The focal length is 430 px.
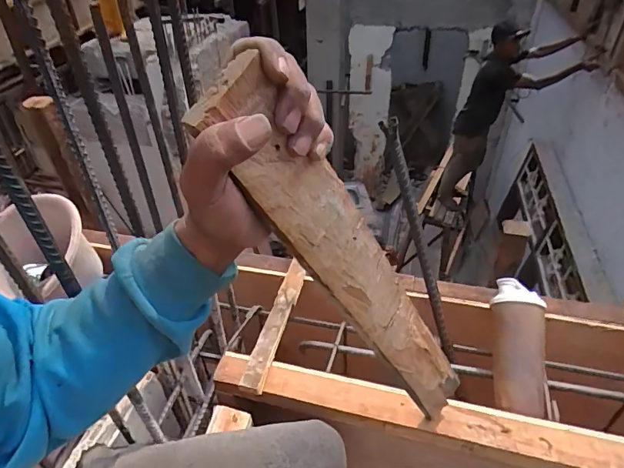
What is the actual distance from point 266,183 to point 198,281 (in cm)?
8.7

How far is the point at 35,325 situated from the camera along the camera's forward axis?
0.337 metres

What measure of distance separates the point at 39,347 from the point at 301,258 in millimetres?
220

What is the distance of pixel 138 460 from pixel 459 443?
43.3cm

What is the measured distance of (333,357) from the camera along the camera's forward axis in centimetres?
78.4

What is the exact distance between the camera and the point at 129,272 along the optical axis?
1.009ft

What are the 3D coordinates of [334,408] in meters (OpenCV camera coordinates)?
(0.033, 0.264, 0.663)

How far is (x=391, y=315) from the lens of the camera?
42.2cm

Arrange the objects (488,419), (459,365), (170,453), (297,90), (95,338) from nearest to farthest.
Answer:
(297,90) < (95,338) < (170,453) < (488,419) < (459,365)

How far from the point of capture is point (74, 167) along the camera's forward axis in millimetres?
1018

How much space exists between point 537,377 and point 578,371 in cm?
10.2

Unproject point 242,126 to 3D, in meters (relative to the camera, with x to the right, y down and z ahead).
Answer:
(-0.036, -0.056, 0.224)

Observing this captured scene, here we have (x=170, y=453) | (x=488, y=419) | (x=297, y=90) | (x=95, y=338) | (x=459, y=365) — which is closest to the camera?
(x=297, y=90)

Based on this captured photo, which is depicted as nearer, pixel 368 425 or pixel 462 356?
pixel 368 425

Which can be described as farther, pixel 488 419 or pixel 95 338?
pixel 488 419

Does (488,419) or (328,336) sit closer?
(488,419)

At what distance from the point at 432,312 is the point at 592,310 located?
28.5 centimetres

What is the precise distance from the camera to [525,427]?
2.084 ft

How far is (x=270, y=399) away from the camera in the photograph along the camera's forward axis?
2.240ft

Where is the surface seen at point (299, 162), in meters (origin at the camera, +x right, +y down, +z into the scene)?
(-0.008, -0.046, 0.279)

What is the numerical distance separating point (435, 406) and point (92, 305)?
1.550 feet

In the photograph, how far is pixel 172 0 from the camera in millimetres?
511

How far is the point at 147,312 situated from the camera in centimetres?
30.5
